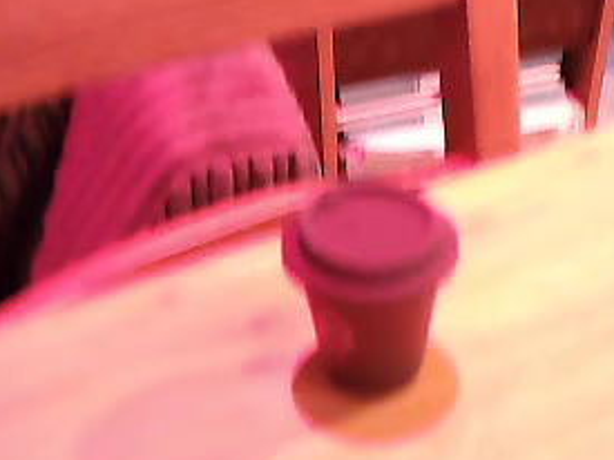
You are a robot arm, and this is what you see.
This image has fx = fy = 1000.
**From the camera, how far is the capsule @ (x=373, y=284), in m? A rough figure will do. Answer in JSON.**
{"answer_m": 0.20}

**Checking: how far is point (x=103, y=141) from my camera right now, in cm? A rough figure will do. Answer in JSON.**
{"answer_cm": 60}

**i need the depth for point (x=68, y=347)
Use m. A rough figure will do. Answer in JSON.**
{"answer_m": 0.24}

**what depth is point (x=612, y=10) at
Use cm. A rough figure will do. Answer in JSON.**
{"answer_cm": 127}

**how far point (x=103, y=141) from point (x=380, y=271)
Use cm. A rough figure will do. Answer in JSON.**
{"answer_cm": 42}

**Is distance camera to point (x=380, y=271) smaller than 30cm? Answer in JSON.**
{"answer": true}

